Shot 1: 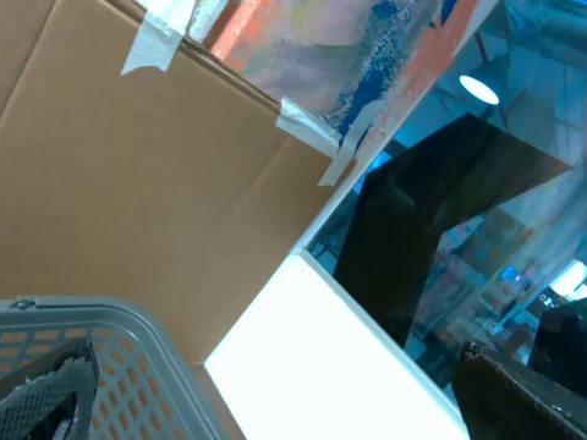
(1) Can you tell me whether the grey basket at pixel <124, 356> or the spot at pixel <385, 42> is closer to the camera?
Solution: the grey basket at pixel <124, 356>
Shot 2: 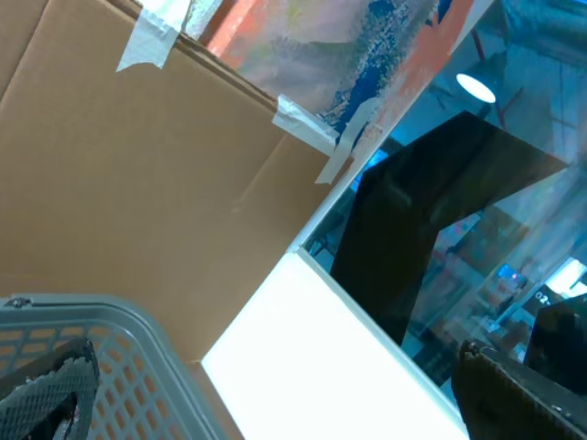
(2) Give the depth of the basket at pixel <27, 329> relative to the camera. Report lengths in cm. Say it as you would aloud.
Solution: forty-three centimetres
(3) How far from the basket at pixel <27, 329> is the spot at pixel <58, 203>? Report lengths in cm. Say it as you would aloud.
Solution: sixteen centimetres
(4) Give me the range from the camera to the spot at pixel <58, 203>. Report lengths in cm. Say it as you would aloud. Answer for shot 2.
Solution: forty-eight centimetres
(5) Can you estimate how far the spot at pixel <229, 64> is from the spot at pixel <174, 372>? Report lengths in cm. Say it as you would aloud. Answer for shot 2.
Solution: forty centimetres
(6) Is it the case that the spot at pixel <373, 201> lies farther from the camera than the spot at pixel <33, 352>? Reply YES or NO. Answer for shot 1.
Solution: YES
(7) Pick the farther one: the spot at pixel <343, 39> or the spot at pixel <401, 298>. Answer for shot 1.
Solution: the spot at pixel <401, 298>
